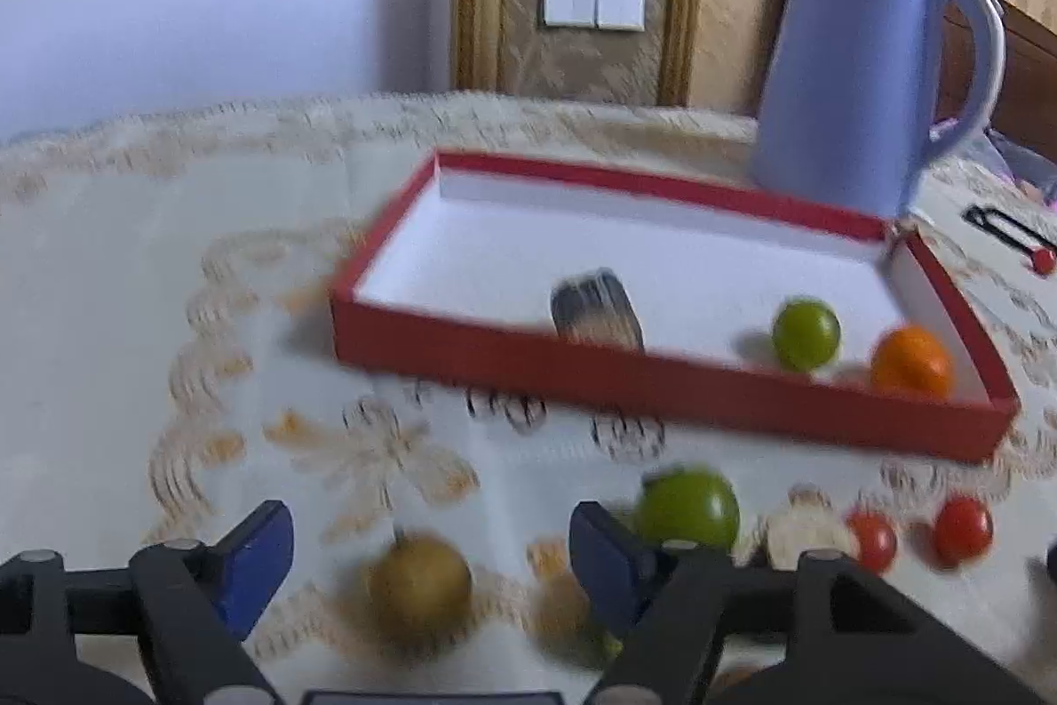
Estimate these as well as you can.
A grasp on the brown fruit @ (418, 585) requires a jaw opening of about 1.1 inches.
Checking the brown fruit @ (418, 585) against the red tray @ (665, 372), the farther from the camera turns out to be the red tray.
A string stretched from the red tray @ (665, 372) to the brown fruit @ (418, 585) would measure 5.0 inches.
